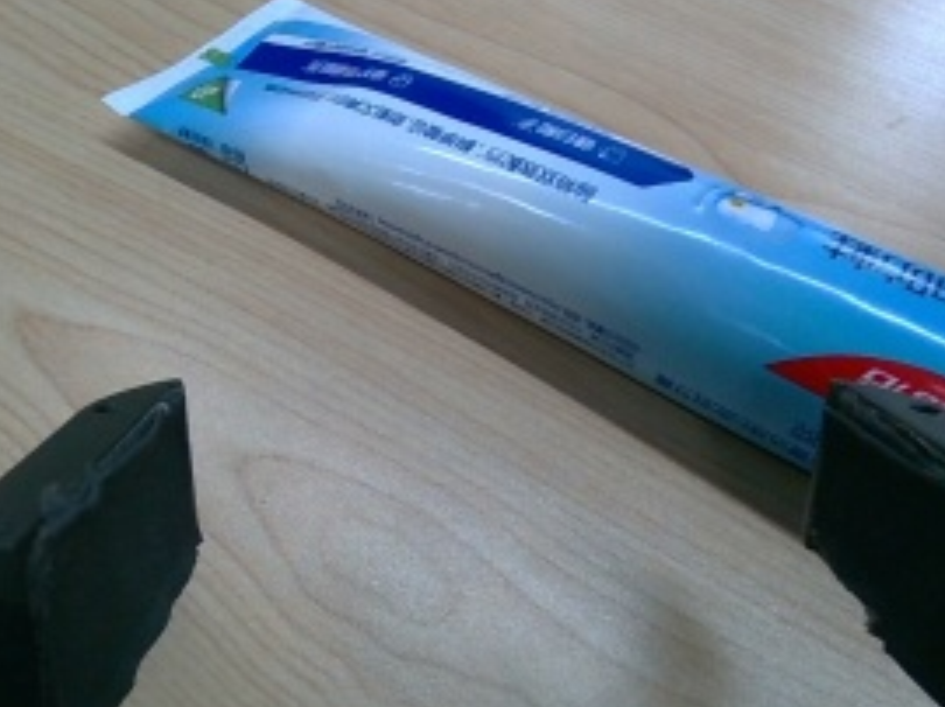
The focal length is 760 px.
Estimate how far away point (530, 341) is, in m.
0.151
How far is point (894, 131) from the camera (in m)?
0.188
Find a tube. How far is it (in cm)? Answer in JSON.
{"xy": [600, 232], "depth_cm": 12.8}
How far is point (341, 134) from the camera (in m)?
0.150
